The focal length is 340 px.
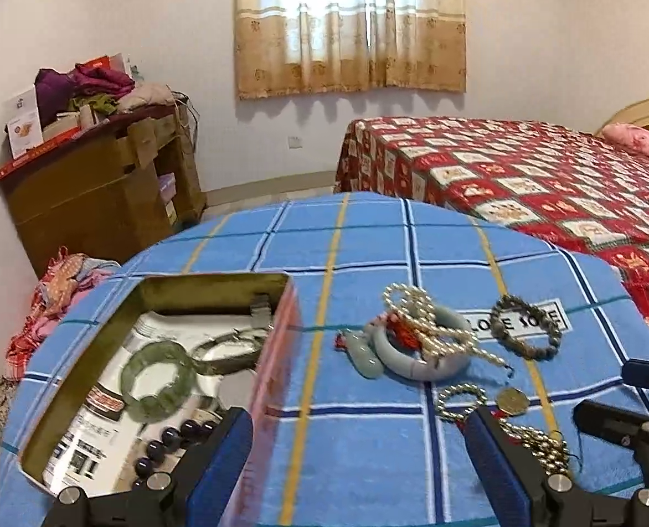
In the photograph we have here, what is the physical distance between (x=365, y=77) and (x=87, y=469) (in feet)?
7.370

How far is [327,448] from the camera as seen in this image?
0.565 ft

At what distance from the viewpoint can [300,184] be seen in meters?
2.331

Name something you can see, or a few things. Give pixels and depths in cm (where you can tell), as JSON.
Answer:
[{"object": "gold coin charm", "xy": [512, 401], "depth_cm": 17.9}, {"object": "pink tin", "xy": [274, 378], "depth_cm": 18.5}, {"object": "grey bead bracelet", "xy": [526, 329]}, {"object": "green jade bangle", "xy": [158, 381]}, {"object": "pearl strand", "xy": [426, 329]}, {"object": "metal bangle", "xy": [227, 354]}]

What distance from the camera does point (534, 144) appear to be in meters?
0.957

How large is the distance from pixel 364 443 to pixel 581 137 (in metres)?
1.843

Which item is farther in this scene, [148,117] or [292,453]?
[148,117]

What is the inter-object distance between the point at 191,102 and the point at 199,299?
2090 millimetres

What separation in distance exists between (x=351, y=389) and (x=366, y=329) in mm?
48

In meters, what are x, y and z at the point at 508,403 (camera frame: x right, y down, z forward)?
(0.115, 0.085, 0.178)

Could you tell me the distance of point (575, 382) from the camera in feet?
0.577

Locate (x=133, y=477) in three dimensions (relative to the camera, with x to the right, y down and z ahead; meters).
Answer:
(-0.123, 0.123, 0.154)

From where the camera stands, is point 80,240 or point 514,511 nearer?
point 514,511

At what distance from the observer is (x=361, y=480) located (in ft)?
0.497

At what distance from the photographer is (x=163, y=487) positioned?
6.2cm

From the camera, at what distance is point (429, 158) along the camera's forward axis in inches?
27.84

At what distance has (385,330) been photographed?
232 millimetres
